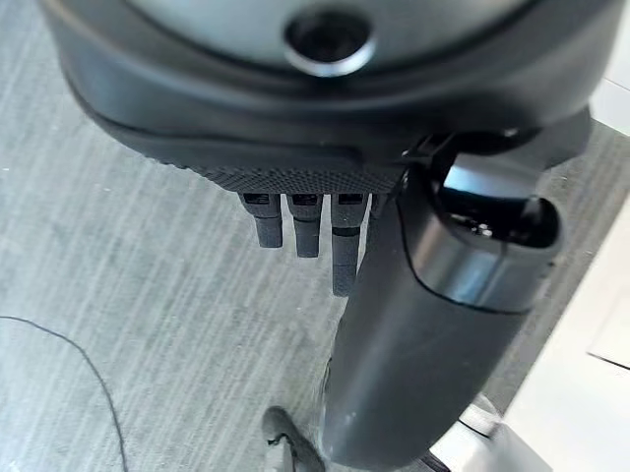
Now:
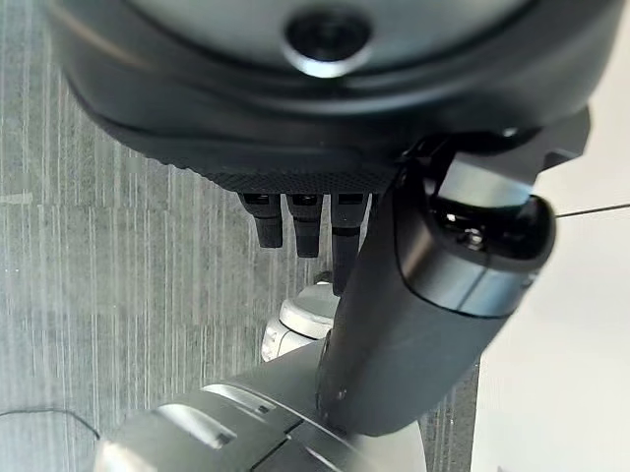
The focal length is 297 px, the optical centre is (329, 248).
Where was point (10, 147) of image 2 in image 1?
hidden
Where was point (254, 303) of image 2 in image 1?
[301, 309]
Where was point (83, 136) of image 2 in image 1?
hidden
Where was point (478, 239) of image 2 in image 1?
on the gripper
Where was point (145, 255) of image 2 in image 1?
[226, 225]
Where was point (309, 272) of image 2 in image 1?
hidden
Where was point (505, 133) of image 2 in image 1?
on the gripper
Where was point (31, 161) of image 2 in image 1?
hidden
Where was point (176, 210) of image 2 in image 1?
hidden
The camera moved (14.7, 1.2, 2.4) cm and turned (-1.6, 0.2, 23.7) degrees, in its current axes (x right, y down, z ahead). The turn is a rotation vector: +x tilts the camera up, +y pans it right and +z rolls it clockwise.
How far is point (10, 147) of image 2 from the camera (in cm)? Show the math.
In image 1: hidden, so can't triangulate
Estimated depth ≈ 58.0 cm
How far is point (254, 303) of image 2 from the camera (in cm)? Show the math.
In image 1: (301, 309)
Lens distortion: small
Corrected for the turn = (301, 309) rotated by (1.6, -0.2, -23.7) degrees = (325, 307)
Disparity in x = 325 - 254 = 71 px
Pixels from centre = 325 - 329 = -4 px
Depth = (focal length · move right - pixels from centre · move ahead) / disparity = (297 · 14.7 - (-4) · 2.4) / 71 = (4365.9 - (-9.6)) / 71 = 4375.5 / 71 = 61.6 cm
